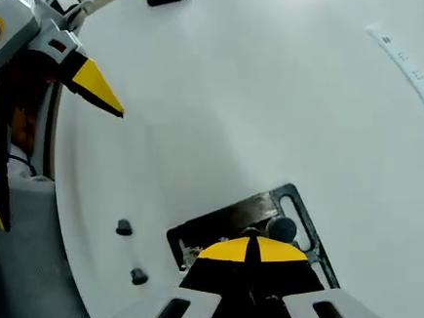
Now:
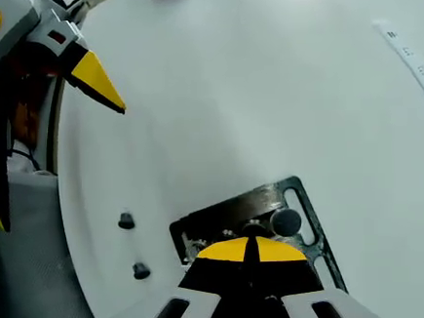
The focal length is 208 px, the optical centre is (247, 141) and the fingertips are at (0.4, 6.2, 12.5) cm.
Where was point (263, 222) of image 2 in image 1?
[260, 229]
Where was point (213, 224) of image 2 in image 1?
[210, 232]
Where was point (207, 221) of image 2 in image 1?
[203, 229]
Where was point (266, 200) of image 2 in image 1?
[262, 208]
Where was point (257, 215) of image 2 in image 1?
[254, 222]
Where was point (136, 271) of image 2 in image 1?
[134, 277]
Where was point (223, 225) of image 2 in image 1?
[220, 233]
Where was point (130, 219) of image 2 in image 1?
[127, 226]
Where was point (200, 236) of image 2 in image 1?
[197, 243]
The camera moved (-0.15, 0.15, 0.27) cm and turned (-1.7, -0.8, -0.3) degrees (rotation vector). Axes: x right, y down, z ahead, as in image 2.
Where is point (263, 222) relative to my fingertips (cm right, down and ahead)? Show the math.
Same point in image 1: (260, 229)
Lens distortion: small
Corrected for the turn = (260, 229) rotated by (1.7, 0.8, 0.3) degrees = (262, 222)
Disparity in x = 262 - 263 = -1 px, too small to triangulate
Depth ≈ 14.3 cm
Right of the camera ≈ 1.2 cm
Down from the camera ≈ 5.9 cm
Offset = (right, down, depth) - fingertips = (1.2, 5.9, 14.3) - (0.4, 6.2, 12.5) = (0.8, -0.3, 1.8) cm
Between the fingers? no
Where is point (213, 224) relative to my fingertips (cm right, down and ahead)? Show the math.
Same point in image 1: (210, 232)
Lens distortion: small
Corrected for the turn = (210, 232) rotated by (1.7, 0.8, 0.3) degrees = (213, 224)
Disparity in x = 213 - 213 = 0 px, too small to triangulate
Depth ≈ 14.6 cm
Right of the camera ≈ -2.6 cm
Down from the camera ≈ 6.2 cm
Offset = (right, down, depth) - fingertips = (-2.6, 6.2, 14.6) - (0.4, 6.2, 12.5) = (-3.0, 0.0, 2.1) cm
Between the fingers? no
